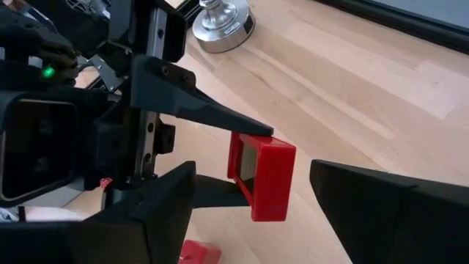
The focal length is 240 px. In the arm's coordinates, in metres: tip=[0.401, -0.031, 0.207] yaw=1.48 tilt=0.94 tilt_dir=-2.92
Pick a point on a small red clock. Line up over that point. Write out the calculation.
Small red clock: pixel (262, 176)
Spot straight below the gripper: (256, 171)
Offset right in the picture ≈ 0.002 m
Offset up in the picture ≈ -0.003 m
Picture right, in the arm's axes = (cos(yaw), sin(yaw)) = (cos(1.48), sin(1.48)) = (0.091, 0.996)
Picture up, in the arm's axes = (-sin(yaw), cos(yaw)) = (-0.996, 0.091)
Move = offset right · picture right + offset up · picture up = 0.002 · (0.091, 0.996) + (-0.003) · (-0.996, 0.091) = (0.003, 0.002) m
Target = tip + move = (0.401, -0.031) + (0.003, 0.002) = (0.404, -0.029) m
Distance to move = √(0.003² + 0.002²) = 0.004 m
Lined up before the move (within 0.02 m)? 0.004 < 0.02, so yes
